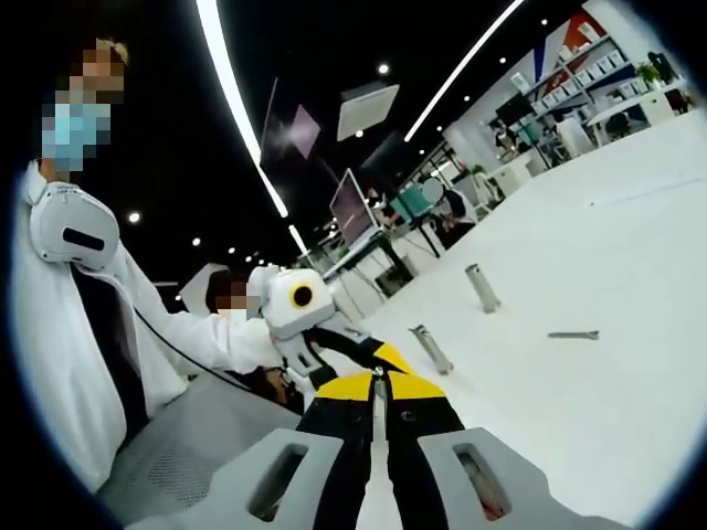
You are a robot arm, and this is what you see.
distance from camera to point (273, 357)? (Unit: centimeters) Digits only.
29.6
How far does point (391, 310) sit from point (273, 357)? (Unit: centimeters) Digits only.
32.2
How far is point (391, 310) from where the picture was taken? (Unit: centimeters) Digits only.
55.4
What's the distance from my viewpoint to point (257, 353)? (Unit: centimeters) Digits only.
29.4
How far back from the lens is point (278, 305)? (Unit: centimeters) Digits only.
22.4
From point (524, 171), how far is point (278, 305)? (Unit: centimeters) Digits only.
380.2
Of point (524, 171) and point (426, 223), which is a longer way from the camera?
point (524, 171)
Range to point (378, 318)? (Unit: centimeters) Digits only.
56.2
